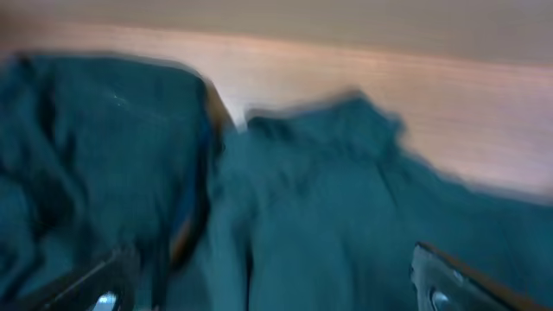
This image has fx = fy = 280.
How far does the arm still need to advance before the fingertips are even with the garment at x=329, y=201 (centimeters)?

Looks like 19.0 cm.

How big is the sideways gap from the hand to the garment at x=329, y=201, and which way (centimeters)?

Around 6.0 cm to the right.

